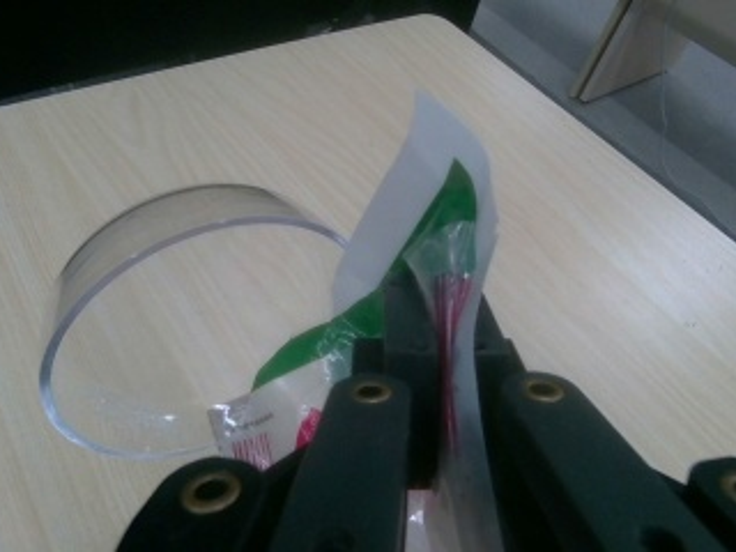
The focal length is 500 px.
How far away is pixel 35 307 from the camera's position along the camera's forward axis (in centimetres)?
27.7

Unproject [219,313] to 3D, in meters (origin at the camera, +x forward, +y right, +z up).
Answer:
(0.291, -0.086, -0.022)

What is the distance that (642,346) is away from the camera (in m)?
0.322

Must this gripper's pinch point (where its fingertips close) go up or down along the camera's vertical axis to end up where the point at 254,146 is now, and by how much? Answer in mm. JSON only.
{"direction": "up", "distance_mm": 106}

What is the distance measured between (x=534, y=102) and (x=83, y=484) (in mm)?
455

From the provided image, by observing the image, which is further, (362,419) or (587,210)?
(587,210)

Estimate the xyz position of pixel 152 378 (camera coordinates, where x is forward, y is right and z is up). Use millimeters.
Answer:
(262, -112, -54)

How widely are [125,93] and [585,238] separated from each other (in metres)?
0.369

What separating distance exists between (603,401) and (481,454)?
25.8cm

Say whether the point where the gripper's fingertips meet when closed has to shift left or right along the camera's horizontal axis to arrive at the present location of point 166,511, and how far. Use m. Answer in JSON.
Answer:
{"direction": "left", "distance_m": 0.033}

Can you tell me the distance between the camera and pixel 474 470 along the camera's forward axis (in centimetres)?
7.2

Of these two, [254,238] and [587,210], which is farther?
[587,210]

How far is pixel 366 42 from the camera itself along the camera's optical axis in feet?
1.579

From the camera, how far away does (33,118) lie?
0.359 metres

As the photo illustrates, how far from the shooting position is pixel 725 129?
62.25 inches

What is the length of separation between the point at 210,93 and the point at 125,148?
0.086 m

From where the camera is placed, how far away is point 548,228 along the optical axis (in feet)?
1.221

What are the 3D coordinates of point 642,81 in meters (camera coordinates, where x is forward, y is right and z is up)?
(1.672, 0.936, 0.661)

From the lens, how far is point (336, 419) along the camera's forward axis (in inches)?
2.59

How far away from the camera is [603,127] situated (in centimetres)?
148.8

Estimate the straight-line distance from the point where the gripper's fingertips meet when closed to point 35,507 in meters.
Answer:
0.213

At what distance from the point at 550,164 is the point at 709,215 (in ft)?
3.933

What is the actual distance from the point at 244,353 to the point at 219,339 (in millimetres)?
17

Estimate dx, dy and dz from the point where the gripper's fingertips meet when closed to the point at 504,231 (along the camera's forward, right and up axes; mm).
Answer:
(251, 89, 41)

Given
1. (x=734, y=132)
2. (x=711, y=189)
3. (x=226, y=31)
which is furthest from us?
(x=734, y=132)

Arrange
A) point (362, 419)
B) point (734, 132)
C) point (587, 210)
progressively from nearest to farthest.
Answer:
point (362, 419)
point (587, 210)
point (734, 132)

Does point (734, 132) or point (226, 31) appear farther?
point (734, 132)
